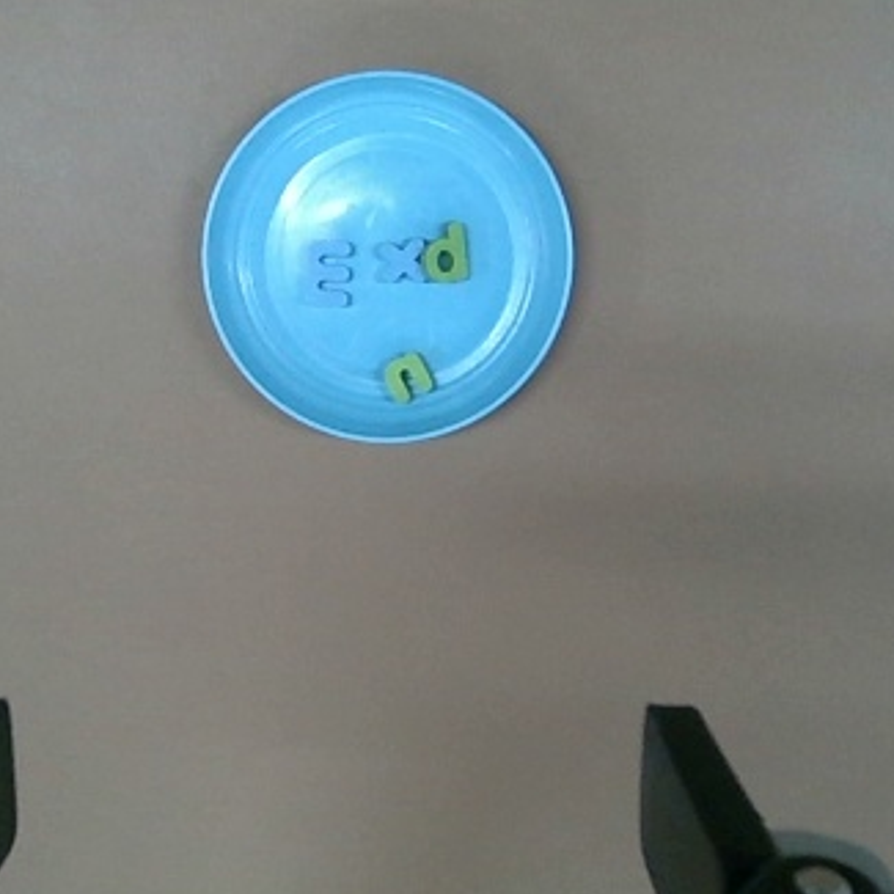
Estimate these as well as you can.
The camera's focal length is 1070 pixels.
1. From the wrist cam's point of view, where is the blue plate at (x=389, y=240) relative to the gripper's aim, horizontally and vertically? Round it.
Right 1 centimetre, up 9 centimetres.
2. Please report the distance between the lens and the blue plate at (x=389, y=240). Round it.
59 centimetres.
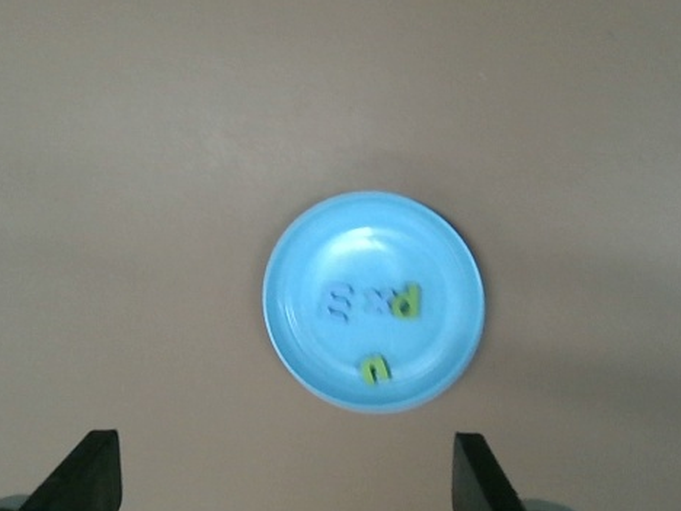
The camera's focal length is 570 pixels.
3. Please report the distance between the lens and the blue plate at (x=373, y=299). Round it.
53 centimetres.
